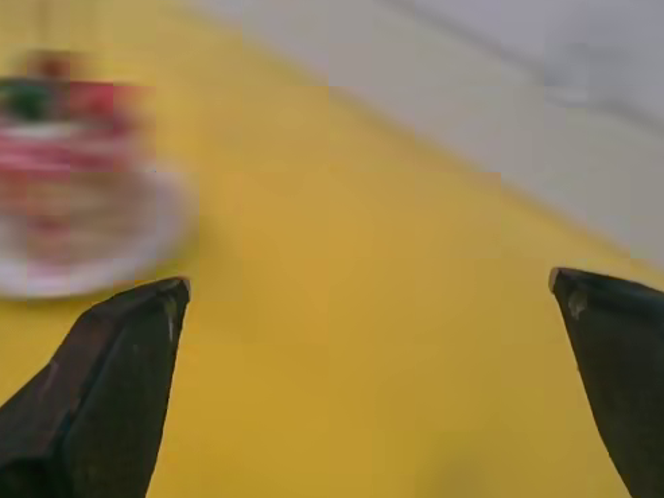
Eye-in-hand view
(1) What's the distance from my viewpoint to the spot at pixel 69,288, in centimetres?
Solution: 22.2 centimetres.
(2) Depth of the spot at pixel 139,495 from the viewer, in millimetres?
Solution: 76 millimetres.
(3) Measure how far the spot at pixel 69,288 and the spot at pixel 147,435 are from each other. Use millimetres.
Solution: 165 millimetres.
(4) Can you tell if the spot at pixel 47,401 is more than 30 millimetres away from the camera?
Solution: Yep.
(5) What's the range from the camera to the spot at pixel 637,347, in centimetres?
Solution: 7.6 centimetres.
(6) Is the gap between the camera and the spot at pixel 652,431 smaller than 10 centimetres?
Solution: Yep.
